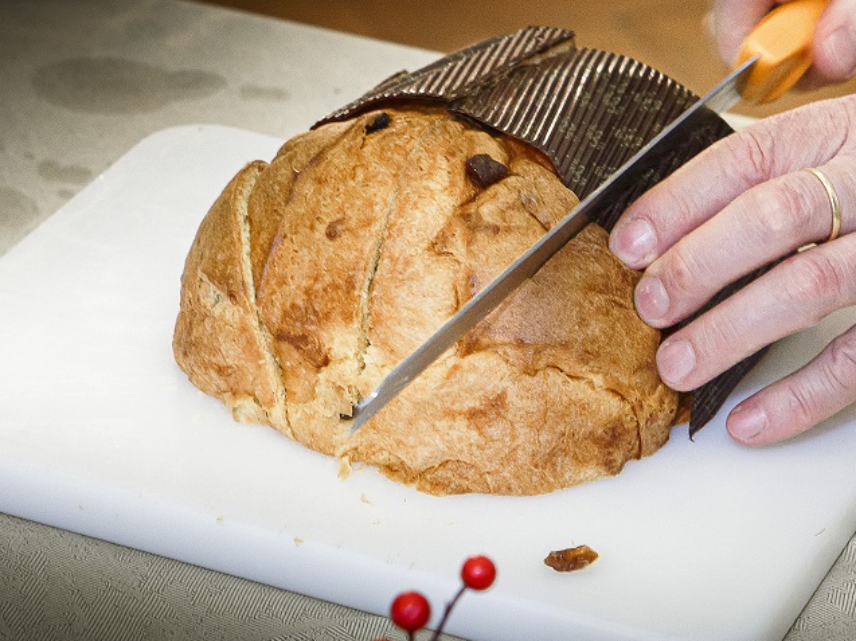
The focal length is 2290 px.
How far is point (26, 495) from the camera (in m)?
0.80
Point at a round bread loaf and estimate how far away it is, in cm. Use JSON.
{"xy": [391, 282], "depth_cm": 79.9}
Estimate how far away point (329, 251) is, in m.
0.81
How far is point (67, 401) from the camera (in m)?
0.84
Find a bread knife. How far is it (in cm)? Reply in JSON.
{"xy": [746, 81], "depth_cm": 86.3}
